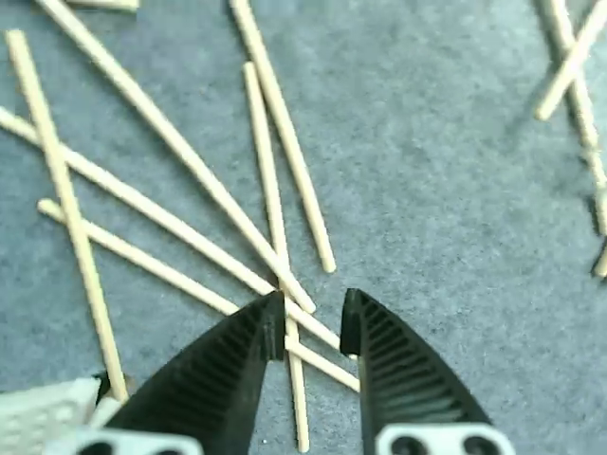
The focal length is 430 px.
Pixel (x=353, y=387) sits twenty-one centimetres from the camera.
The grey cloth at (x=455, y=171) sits nineteen centimetres from the camera.
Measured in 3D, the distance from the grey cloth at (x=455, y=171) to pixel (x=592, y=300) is eleven centimetres.
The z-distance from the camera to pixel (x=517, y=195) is twenty centimetres.
